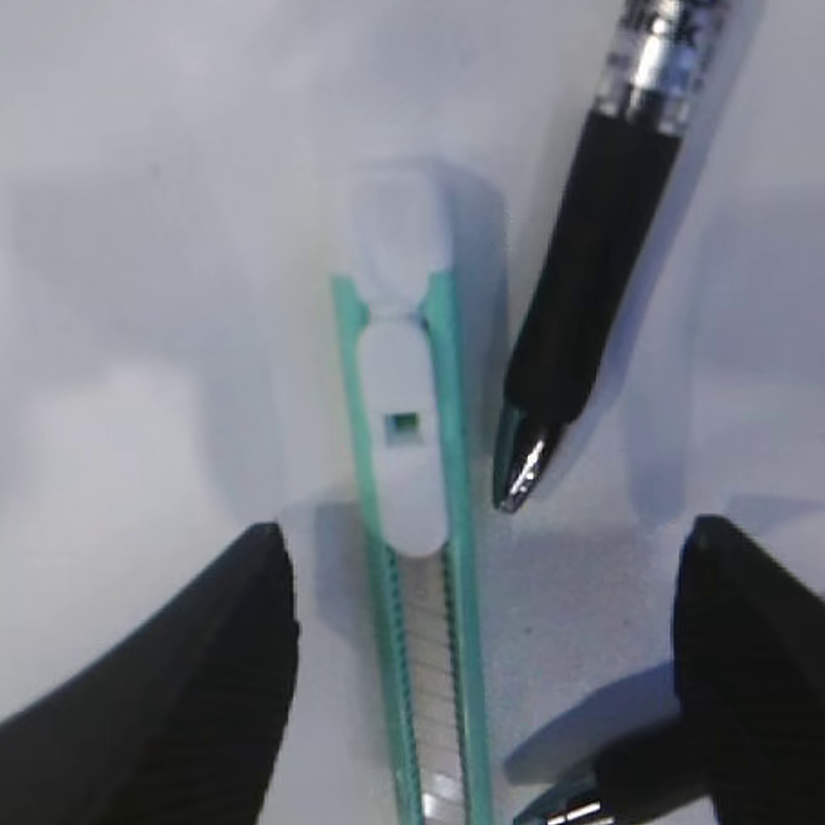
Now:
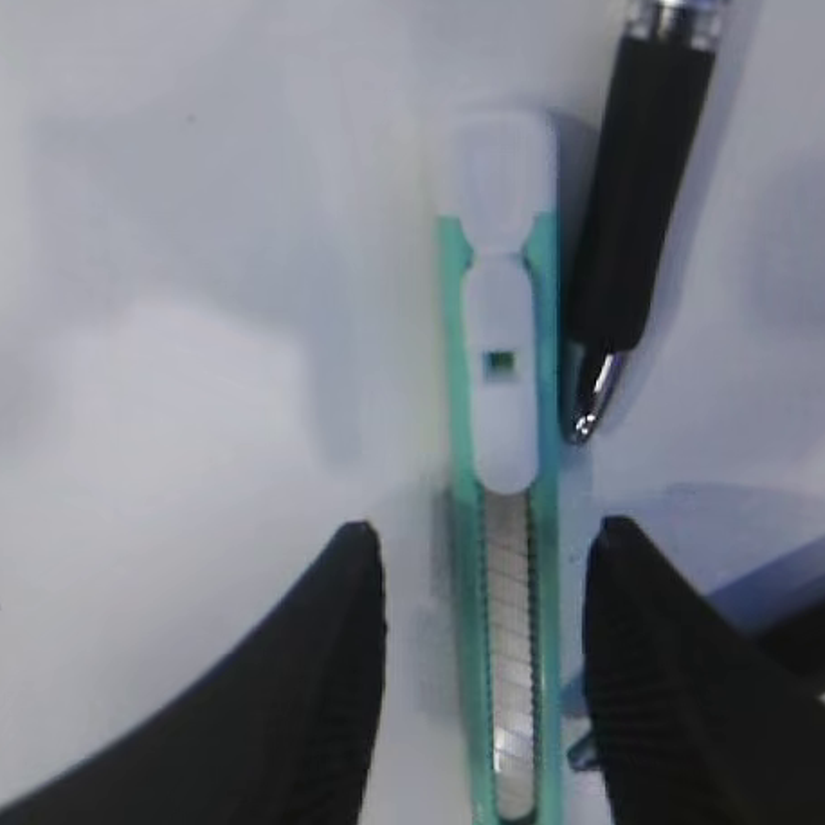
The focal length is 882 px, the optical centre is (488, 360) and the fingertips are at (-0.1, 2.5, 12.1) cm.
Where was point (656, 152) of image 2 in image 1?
[616, 228]
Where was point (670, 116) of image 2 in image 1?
[634, 194]
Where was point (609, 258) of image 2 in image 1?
[558, 328]
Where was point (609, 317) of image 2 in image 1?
[553, 385]
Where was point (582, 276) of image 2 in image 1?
[528, 344]
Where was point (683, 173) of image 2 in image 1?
[641, 250]
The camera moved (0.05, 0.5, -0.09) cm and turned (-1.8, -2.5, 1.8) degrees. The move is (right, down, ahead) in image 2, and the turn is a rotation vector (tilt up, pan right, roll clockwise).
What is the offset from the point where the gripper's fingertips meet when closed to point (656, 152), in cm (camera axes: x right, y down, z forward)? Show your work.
In image 1: (616, 228)
Lens distortion: small
Without the rotation = (616, 228) rotated by (1.8, 2.5, -1.8) degrees = (652, 194)
Shift in y = 194 - 152 = 42 px
Pixels from centre = 194 - 360 = -166 px
Depth = (focal length · move down - pixels from centre · move ahead) / shift = (882 · 0.5 - (-166) · (-0.09)) / 42 = (441 - 14.94) / 42 = 426.06 / 42 = 10.1 cm
Right of the camera = (x - centre x) · depth / focal length = (656 - 488) · 10.1 / 882 = 1.9 cm
Down from the camera = (y - centre y) · depth / focal length = (152 - 360) · 10.1 / 882 = -2.4 cm
Offset = (right, down, depth) - fingertips = (1.9, -2.4, 10.1) - (-0.1, 2.5, 12.1) = (2.0, -4.9, -2.0) cm
Between the fingers? no
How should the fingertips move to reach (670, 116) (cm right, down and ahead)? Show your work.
In image 1: (634, 194)
Lens distortion: small
Without the rotation = (634, 194) rotated by (1.8, 2.5, -1.8) degrees = (669, 158)
Shift in y = 158 - 116 = 42 px
Pixels from centre = 158 - 360 = -202 px
Depth = (focal length · move down - pixels from centre · move ahead) / shift = (882 · 0.5 - (-202) · (-0.09)) / 42 = (441 - 18.18) / 42 = 422.82 / 42 = 10.1 cm
Right of the camera = (x - centre x) · depth / focal length = (670 - 488) · 10.1 / 882 = 2.1 cm
Down from the camera = (y - centre y) · depth / focal length = (116 - 360) · 10.1 / 882 = -2.8 cm
Offset = (right, down, depth) - fingertips = (2.1, -2.8, 10.1) - (-0.1, 2.5, 12.1) = (2.2, -5.3, -2.0) cm
Between the fingers? no
